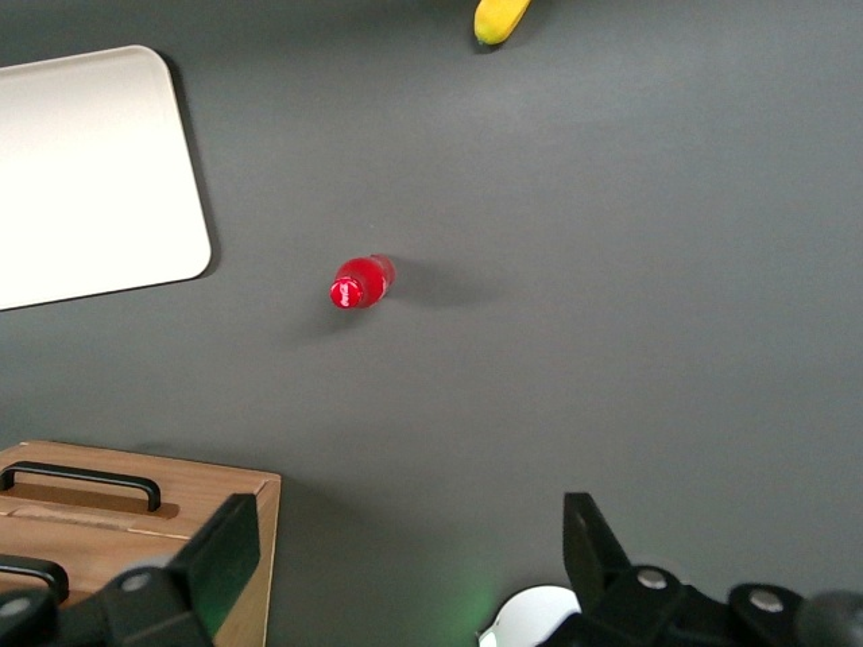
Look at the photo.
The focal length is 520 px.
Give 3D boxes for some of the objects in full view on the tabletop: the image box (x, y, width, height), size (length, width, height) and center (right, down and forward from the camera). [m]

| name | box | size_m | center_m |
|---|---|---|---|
| red bottle | [330, 255, 65, 54] | [0.047, 0.043, 0.168] | [-0.067, -0.048, 0.552] |

